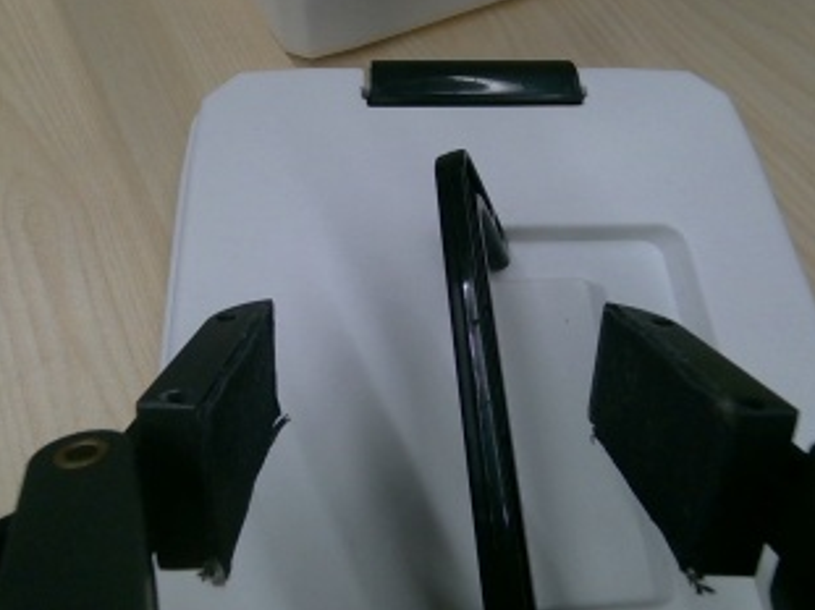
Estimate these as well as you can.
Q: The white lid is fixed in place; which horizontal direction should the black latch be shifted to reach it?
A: Left
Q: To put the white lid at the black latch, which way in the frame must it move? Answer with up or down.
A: Up
